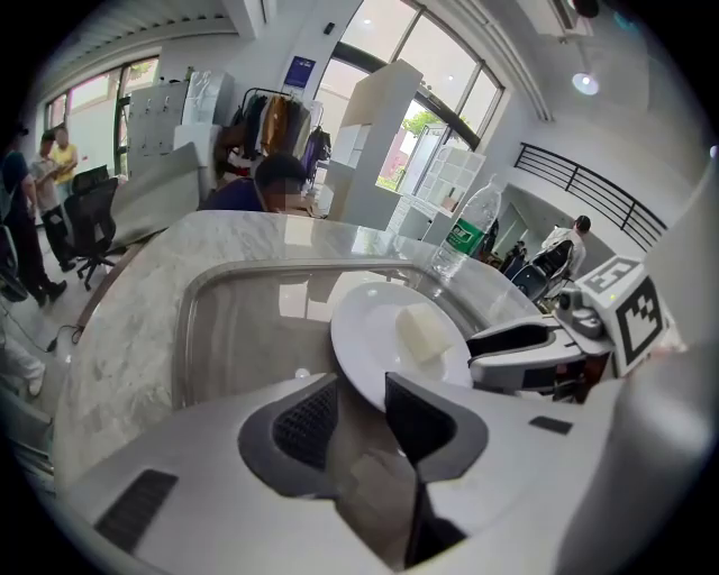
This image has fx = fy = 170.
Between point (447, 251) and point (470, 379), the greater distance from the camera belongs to point (447, 251).
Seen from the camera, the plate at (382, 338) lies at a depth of 140 mm.
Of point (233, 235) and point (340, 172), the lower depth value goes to point (233, 235).
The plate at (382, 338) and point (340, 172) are 1932 mm apart.
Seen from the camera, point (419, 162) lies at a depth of 3044 mm.
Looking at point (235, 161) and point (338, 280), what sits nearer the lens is point (338, 280).
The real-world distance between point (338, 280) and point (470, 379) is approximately 182 mm.
